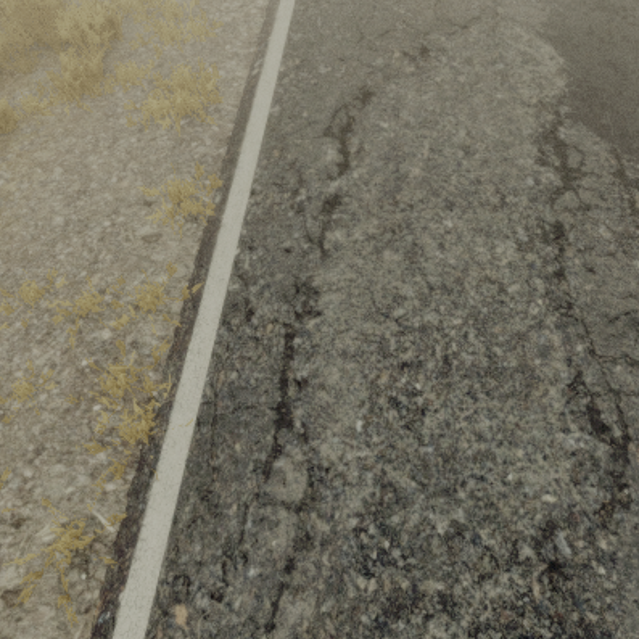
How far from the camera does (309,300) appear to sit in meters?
3.46

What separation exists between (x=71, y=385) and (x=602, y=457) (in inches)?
128

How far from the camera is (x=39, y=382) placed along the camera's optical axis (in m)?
3.49

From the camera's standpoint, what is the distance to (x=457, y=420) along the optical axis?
292 cm

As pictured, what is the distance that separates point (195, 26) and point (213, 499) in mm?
4898

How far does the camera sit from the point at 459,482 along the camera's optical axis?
275 cm

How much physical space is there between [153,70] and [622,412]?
16.9 feet

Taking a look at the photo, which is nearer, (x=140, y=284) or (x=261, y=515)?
(x=261, y=515)

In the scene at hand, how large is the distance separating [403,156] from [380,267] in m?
1.11

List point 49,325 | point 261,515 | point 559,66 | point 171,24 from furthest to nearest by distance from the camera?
point 171,24 → point 559,66 → point 49,325 → point 261,515

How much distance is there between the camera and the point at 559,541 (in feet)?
8.36

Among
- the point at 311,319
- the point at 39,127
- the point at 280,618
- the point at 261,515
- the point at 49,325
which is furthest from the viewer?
the point at 39,127

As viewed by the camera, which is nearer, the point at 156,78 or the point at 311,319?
the point at 311,319

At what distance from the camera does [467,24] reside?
16.2 feet

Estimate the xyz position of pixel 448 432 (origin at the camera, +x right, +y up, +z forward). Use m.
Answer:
(0.73, -0.64, 2.89)

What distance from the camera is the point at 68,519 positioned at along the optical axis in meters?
2.96

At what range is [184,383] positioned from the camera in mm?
3250

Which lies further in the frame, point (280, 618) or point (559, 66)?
point (559, 66)

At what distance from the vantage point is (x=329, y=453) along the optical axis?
290 centimetres

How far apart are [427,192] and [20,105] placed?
4086 millimetres

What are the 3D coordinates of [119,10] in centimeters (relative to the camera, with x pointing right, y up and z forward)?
(-227, 352, 591)

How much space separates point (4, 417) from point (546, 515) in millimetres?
3306

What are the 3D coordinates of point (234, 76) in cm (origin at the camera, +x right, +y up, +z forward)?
(-83, 239, 507)
